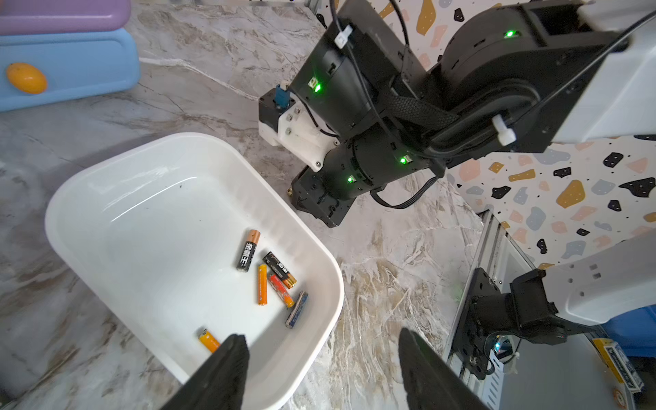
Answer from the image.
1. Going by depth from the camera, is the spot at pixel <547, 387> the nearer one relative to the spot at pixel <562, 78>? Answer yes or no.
no
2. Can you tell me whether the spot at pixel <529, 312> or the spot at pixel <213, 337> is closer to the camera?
the spot at pixel <213, 337>
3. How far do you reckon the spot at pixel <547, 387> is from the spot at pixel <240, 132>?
732 mm
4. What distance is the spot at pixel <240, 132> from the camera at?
354 mm
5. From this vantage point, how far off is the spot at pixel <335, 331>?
302 mm
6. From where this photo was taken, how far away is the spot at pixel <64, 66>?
225 mm
